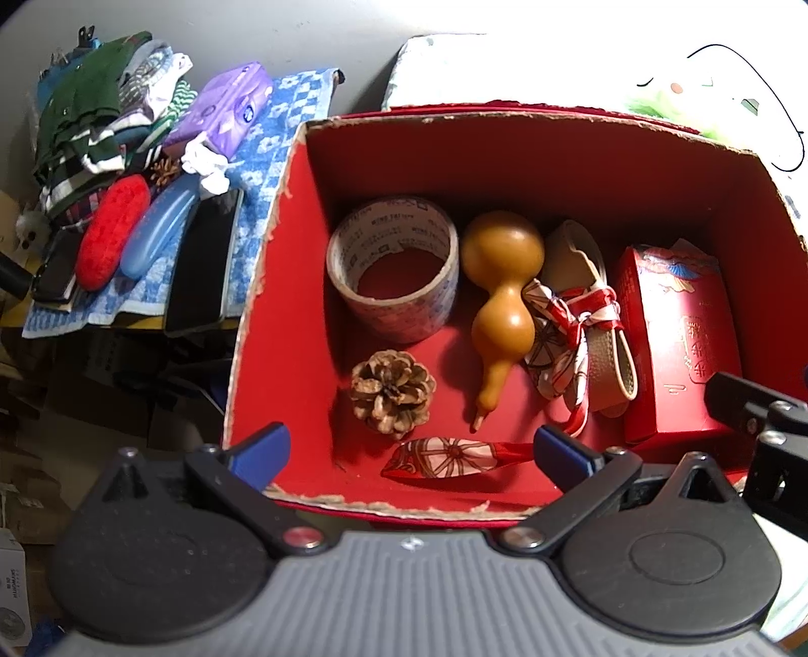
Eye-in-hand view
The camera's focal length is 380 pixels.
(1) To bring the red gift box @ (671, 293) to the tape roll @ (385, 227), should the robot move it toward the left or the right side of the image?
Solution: left
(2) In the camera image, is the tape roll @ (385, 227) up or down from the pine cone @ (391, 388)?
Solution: up
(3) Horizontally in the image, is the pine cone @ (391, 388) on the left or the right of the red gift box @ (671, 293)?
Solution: left
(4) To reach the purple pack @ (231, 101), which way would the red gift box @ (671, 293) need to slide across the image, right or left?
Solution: left
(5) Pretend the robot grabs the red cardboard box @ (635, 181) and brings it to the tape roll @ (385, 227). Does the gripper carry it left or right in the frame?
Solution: left
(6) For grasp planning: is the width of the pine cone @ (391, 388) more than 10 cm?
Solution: No.
